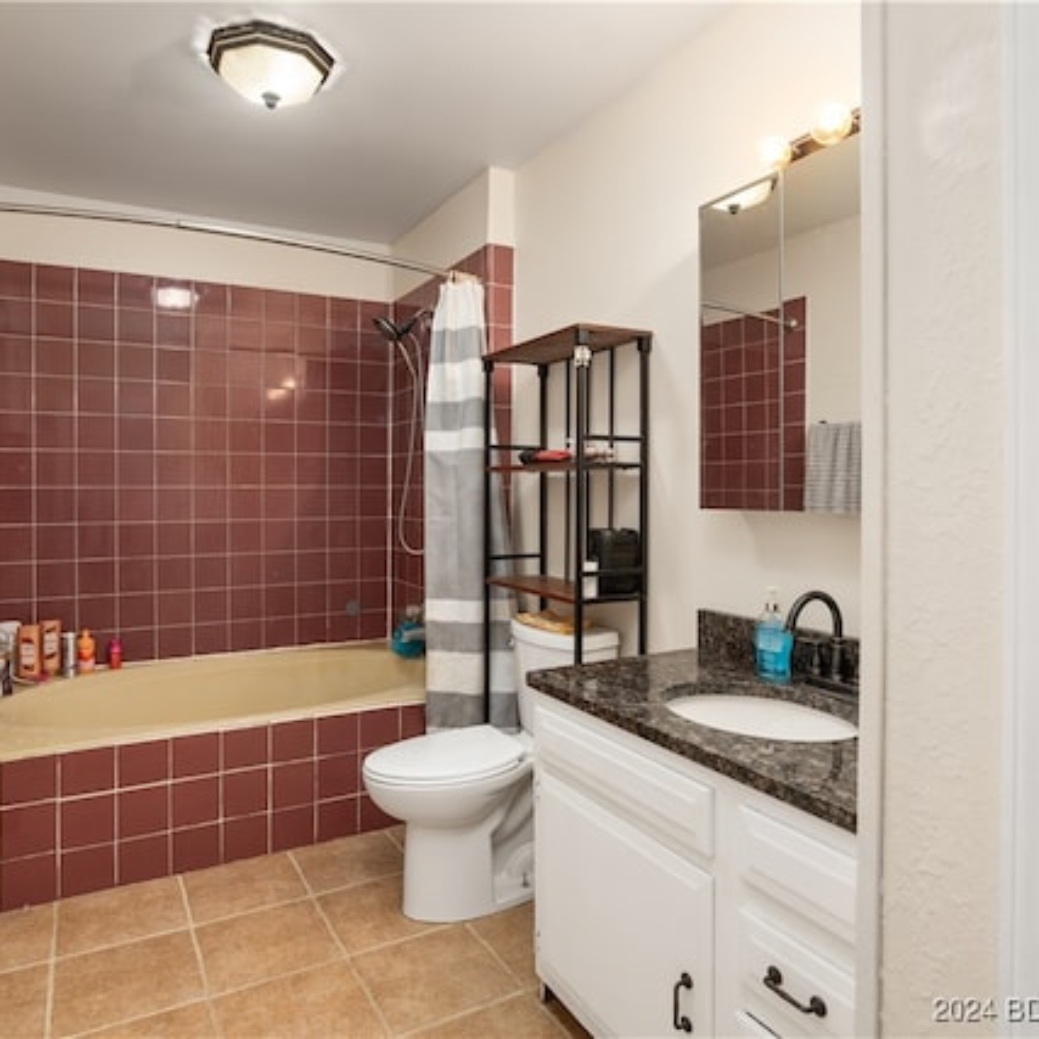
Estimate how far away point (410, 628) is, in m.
3.418
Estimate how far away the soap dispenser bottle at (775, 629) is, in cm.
177.1
